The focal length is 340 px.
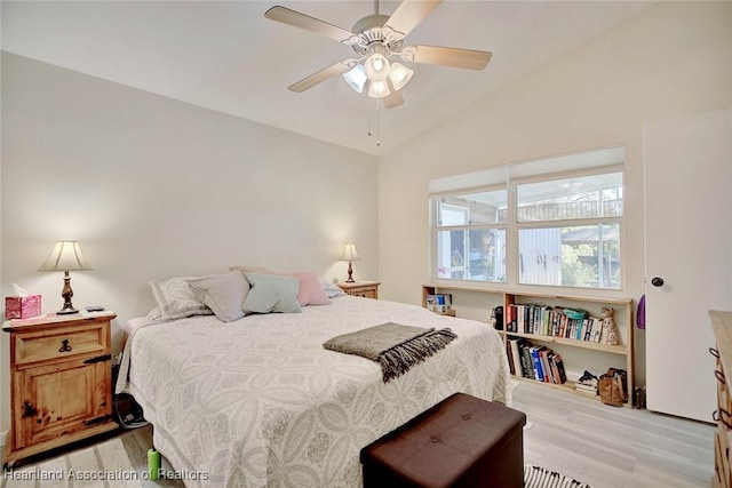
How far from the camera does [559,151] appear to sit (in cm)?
316

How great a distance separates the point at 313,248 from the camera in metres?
3.91

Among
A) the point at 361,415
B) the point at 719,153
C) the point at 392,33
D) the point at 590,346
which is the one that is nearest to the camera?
the point at 361,415

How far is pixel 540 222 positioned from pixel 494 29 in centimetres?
176

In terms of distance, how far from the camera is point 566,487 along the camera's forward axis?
1.76 meters

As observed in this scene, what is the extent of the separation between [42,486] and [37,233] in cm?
150

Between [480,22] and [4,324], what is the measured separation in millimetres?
3692

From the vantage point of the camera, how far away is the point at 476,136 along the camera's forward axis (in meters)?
3.73

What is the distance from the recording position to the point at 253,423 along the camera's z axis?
111 centimetres

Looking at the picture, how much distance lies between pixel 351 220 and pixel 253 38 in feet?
7.76

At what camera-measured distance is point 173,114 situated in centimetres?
287

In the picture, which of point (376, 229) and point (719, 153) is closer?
point (719, 153)

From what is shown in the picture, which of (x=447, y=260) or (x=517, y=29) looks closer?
(x=517, y=29)

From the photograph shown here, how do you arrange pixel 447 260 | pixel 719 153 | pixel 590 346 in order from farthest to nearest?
pixel 447 260 > pixel 590 346 > pixel 719 153

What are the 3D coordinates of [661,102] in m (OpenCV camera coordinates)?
(2.30, -1.10, 2.67)

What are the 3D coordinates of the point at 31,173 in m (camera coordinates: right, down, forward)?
(-2.20, -0.47, 2.26)

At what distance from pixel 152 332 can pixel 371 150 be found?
3276 millimetres

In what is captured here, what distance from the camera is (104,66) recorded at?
2396 mm

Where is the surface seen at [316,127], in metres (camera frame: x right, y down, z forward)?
(-0.53, -1.25, 3.69)

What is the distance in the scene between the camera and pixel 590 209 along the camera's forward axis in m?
3.09

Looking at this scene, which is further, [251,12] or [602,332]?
[602,332]

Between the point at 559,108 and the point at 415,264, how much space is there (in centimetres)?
222

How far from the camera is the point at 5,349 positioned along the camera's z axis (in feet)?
7.19
